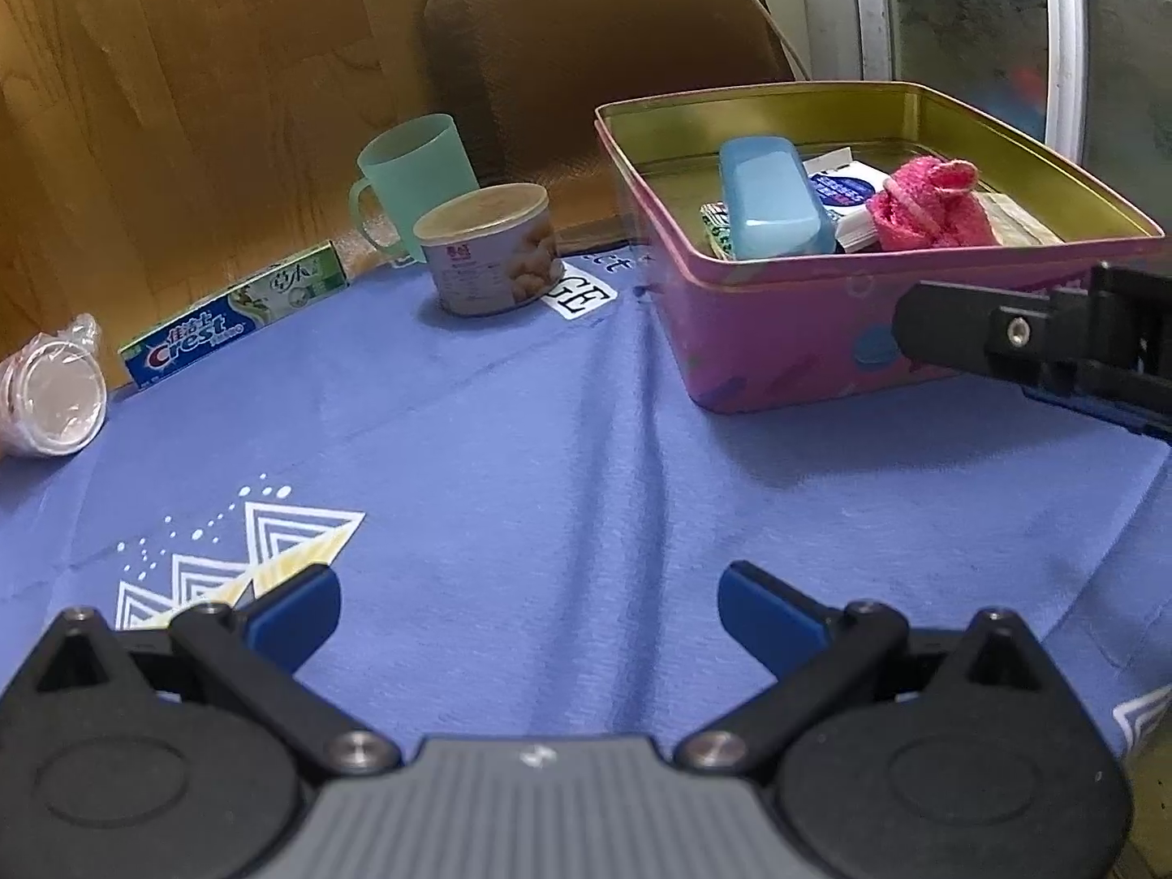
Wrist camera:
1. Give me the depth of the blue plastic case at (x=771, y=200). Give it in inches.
~10.6 in
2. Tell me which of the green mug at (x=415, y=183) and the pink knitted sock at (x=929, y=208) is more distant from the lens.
The green mug
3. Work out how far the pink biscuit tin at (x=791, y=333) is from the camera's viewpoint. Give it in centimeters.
~21.7 cm
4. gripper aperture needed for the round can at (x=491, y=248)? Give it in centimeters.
~7.7 cm
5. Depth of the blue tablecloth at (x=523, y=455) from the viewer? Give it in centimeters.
~25.2 cm
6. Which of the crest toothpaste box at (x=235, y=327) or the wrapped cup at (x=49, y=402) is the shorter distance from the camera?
The wrapped cup
